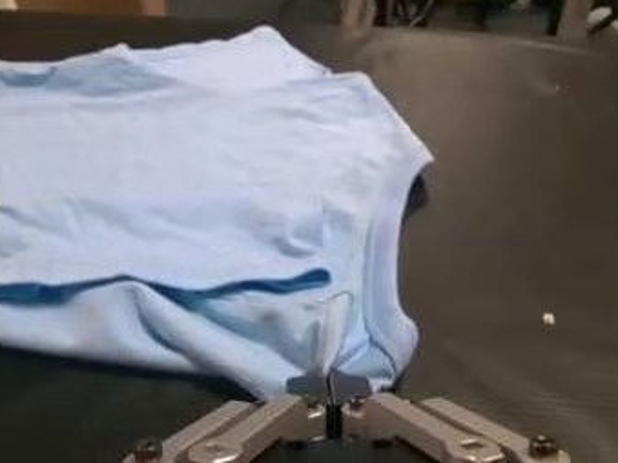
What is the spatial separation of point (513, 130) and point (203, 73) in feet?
0.784

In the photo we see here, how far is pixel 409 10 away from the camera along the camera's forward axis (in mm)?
2267

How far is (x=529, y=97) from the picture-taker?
467 millimetres

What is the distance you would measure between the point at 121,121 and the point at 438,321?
26.4cm

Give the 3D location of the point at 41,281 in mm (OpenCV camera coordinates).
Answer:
(-122, 23, 269)

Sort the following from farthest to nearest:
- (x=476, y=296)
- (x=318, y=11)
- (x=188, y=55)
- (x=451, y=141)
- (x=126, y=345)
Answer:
(x=318, y=11) > (x=188, y=55) > (x=451, y=141) > (x=476, y=296) > (x=126, y=345)

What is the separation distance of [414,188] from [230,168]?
112mm

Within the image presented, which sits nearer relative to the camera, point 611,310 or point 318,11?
point 611,310

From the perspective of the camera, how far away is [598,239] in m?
0.325

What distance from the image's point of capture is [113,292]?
26.8cm

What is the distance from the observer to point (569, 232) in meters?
0.330

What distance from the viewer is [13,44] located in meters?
0.538

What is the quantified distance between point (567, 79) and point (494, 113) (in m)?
0.099

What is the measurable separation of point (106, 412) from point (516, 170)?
0.279 m

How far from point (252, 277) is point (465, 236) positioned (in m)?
0.122

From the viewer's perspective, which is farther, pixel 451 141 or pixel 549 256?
pixel 451 141

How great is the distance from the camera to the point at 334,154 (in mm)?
384

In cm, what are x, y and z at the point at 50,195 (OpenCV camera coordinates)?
(-14.6, -2.0, 33.4)

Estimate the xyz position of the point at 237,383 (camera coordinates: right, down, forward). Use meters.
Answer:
(-0.031, 0.066, 0.257)

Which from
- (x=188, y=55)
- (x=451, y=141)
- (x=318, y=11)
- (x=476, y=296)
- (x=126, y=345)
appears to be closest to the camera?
(x=126, y=345)

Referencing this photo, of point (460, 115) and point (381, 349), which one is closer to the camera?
point (381, 349)

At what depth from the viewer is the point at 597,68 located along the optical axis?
0.517 metres

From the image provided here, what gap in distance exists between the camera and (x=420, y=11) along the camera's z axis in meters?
2.177
